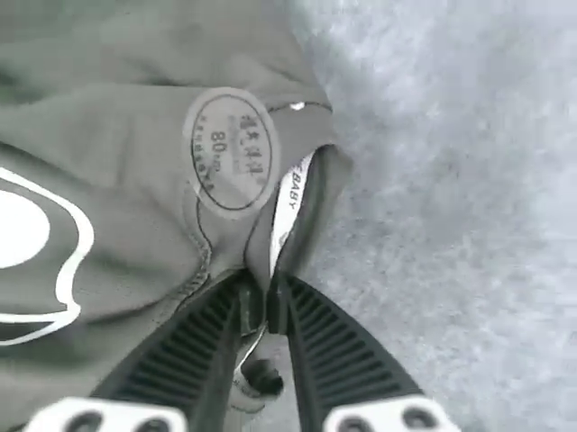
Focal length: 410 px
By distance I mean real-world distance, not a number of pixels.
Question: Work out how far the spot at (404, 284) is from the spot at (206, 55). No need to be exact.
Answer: 6 inches.

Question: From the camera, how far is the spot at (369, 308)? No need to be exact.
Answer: 9 inches.

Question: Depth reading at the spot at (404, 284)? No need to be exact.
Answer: 9 inches.

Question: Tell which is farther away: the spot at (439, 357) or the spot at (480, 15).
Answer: The spot at (439, 357).

